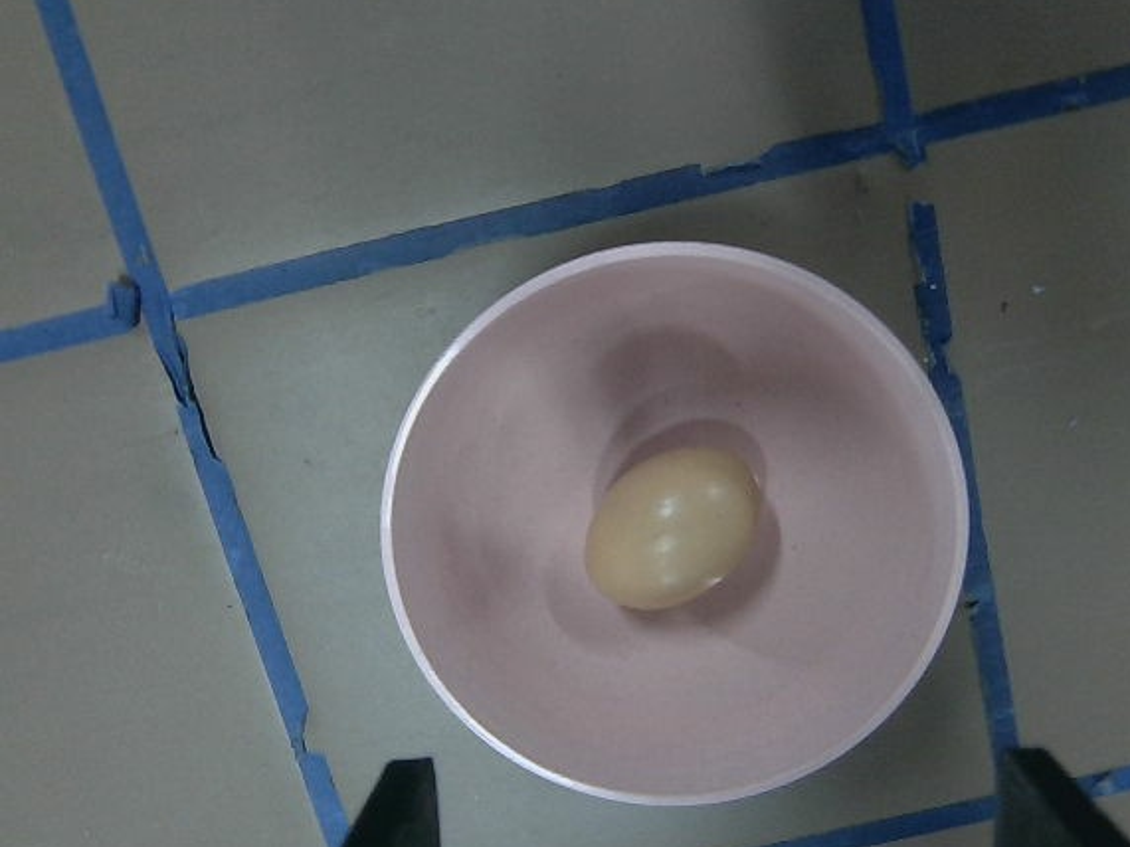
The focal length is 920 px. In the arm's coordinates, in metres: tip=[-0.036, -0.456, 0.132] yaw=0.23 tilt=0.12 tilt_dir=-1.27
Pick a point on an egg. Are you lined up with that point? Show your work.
Egg: at (675, 525)
Going straight down, the gripper lands at: (680, 580)
Error right in the image ≈ -0.002 m
Error up in the image ≈ 0.015 m
Image right, in the arm's axes = (cos(yaw), sin(yaw)) = (cos(0.23), sin(0.23)) = (0.974, 0.228)
Image up, in the arm's axes = (-sin(yaw), cos(yaw)) = (-0.228, 0.974)
Move = error right × image right + error up × image up = -0.002 × (0.974, 0.228) + 0.015 × (-0.228, 0.974) = (-0.005, 0.014) m
Goal = tip + move = (-0.036, -0.456) + (-0.005, 0.014) = (-0.041, -0.442) m
Distance to move = √((-0.005)² + 0.014²) = 0.015 m
Lined up (within 0.02 m)? 0.015 < 0.02, so yes
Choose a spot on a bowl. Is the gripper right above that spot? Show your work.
Bowl: at (630, 353)
Going straight down, the gripper lands at: (680, 580)
Error right in the image ≈ -0.014 m
Error up in the image ≈ 0.061 m
Image right, in the arm's axes = (cos(yaw), sin(yaw)) = (cos(0.23), sin(0.23)) = (0.974, 0.228)
Image up, in the arm's axes = (-sin(yaw), cos(yaw)) = (-0.228, 0.974)
Move = error right × image right + error up × image up = -0.014 × (0.974, 0.228) + 0.061 × (-0.228, 0.974) = (-0.028, 0.056) m
Goal = tip + move = (-0.036, -0.456) + (-0.028, 0.056) = (-0.064, -0.400) m
Distance to move = √((-0.028)² + 0.056²) = 0.063 m
Lined up (within 0.02 m)? 0.063 ≥ 0.02, so no
